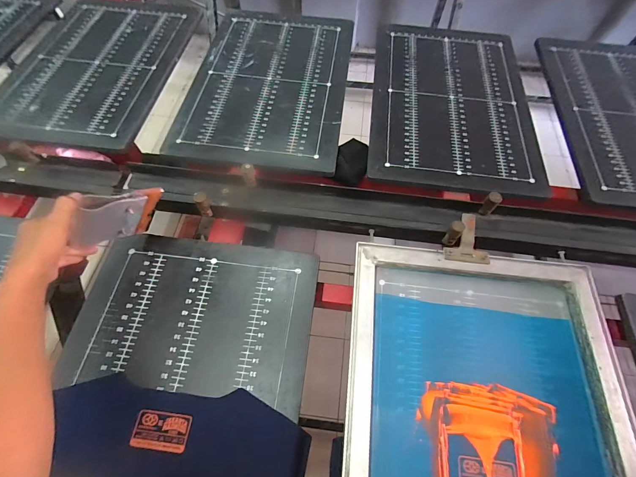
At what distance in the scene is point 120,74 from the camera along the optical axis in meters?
0.800

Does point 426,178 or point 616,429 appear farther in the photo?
point 426,178

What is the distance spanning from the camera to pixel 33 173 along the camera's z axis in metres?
0.655

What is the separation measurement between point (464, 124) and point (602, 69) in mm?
427

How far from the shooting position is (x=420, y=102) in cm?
75.4

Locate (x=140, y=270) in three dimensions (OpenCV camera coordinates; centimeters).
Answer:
(-32.4, 5.8, 55.7)

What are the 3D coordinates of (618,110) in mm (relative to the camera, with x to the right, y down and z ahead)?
(732, -311, 724)

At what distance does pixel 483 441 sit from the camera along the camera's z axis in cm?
43.9

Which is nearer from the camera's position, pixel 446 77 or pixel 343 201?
pixel 343 201

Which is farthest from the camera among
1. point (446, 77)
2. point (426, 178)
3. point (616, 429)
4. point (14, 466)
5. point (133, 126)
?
point (446, 77)

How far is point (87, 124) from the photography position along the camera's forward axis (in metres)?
0.723

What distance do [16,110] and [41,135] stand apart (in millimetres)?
107

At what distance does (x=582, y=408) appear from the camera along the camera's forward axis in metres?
0.456

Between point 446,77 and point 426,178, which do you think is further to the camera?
point 446,77

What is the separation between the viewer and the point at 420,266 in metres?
0.545

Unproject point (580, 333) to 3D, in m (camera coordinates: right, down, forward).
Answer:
(0.435, 0.158, 0.492)

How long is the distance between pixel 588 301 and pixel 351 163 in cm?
50.3

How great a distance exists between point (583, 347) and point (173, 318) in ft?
2.229

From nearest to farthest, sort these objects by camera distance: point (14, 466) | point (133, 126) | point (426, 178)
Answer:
point (14, 466), point (426, 178), point (133, 126)

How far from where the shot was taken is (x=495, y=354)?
502 mm

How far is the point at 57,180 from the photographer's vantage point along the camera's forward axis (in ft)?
2.194

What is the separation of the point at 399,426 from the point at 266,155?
57.6 cm
